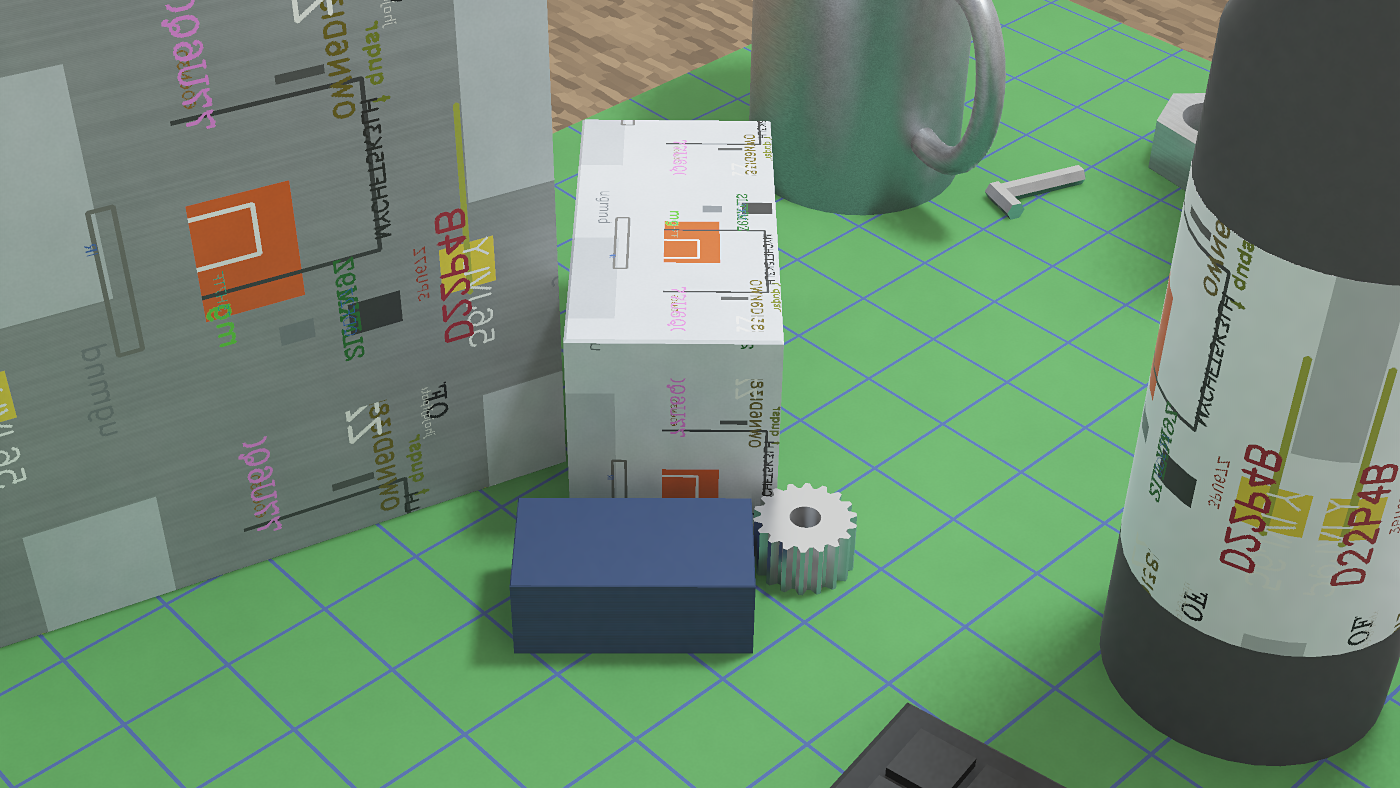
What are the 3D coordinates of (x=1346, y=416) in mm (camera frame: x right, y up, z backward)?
(142, -5, -427)

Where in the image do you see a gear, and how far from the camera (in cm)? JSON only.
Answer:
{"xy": [804, 538], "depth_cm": 53.9}

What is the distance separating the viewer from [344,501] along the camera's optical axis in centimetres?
55.4

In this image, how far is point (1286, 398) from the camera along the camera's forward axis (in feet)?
1.408

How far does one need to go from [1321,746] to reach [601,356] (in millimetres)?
213

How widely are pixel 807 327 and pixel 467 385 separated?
139 mm

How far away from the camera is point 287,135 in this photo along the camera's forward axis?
479mm

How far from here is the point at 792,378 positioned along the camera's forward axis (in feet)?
2.042

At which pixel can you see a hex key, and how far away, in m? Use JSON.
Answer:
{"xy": [1031, 187], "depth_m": 0.705}

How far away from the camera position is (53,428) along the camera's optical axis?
493 mm

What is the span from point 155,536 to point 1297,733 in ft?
1.000

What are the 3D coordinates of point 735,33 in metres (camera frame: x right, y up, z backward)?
(0.045, 0.455, -2.453)

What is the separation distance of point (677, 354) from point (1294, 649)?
176 millimetres

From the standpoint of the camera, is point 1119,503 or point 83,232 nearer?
point 83,232

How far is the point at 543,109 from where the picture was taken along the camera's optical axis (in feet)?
1.677

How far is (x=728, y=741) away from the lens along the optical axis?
50.2 centimetres

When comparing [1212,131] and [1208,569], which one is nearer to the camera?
[1212,131]

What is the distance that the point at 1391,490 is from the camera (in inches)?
17.35
